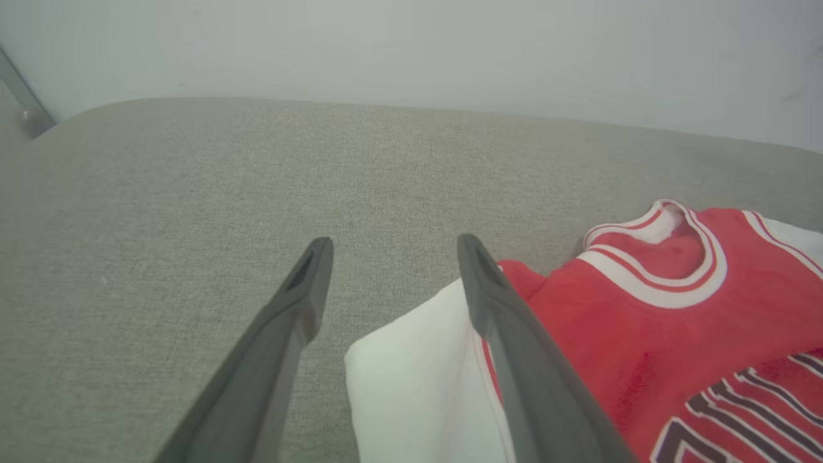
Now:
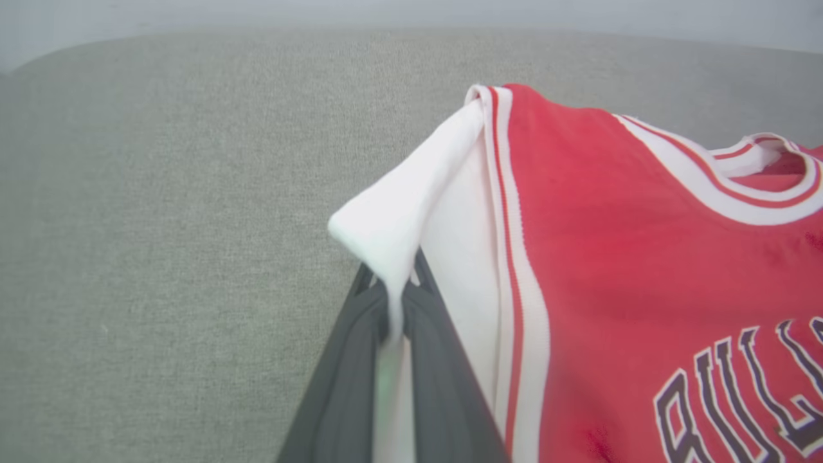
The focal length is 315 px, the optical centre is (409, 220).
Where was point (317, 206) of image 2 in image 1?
[322, 204]
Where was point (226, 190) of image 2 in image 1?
[246, 187]
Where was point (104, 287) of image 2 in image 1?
[116, 248]
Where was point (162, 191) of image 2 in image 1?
[191, 185]
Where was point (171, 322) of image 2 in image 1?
[168, 280]
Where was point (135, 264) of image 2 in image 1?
[151, 233]
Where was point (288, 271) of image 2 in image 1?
[287, 249]
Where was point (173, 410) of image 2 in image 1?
[144, 357]
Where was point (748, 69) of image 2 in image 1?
[707, 145]
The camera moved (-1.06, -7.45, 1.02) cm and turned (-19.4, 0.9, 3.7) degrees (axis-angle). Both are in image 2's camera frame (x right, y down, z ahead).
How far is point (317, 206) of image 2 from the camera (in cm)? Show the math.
Match in image 1: (322, 204)
Lens distortion: small
Corrected for the turn = (322, 204) rotated by (19.4, -0.9, -3.7) degrees = (305, 97)
Parallax in y = 97 - 206 = -109 px
Pixels from centre = 97 - 220 = -123 px
Depth = (focal length · move down - pixels from centre · move ahead) / parallax = (315 · (-7.45) - (-123) · 1.02) / (-109) = (-2346.75 - (-125.46)) / (-109) = -2221.29 / (-109) = 20.4 cm
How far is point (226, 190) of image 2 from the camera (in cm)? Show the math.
Match in image 1: (246, 187)
Lens distortion: small
Corrected for the turn = (246, 187) rotated by (19.4, -0.9, -3.7) degrees = (218, 82)
Parallax in y = 82 - 190 = -108 px
Pixels from centre = 82 - 220 = -138 px
Depth = (focal length · move down - pixels from centre · move ahead) / parallax = (315 · (-7.45) - (-138) · 1.02) / (-108) = (-2346.75 - (-140.76)) / (-108) = -2205.99 / (-108) = 20.4 cm
